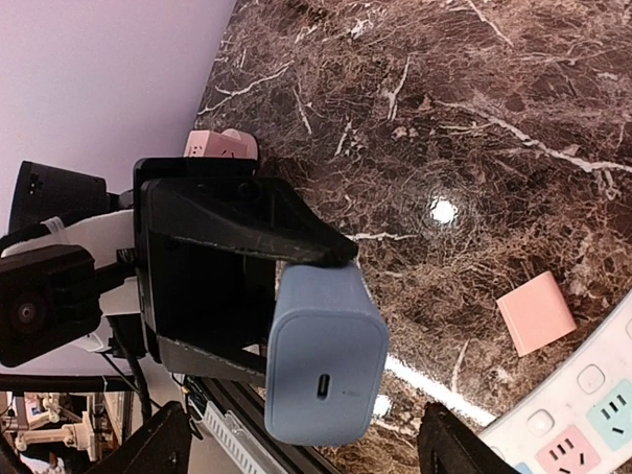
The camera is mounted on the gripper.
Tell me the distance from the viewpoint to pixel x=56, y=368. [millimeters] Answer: Around 621 millimeters
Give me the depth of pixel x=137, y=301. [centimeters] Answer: Around 16.1 centimeters
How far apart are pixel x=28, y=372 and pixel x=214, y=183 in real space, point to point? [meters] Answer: Around 0.795 meters
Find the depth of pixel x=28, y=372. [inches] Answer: Around 22.5 inches
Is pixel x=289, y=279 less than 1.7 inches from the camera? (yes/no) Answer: No
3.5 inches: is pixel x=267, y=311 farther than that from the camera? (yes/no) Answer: Yes
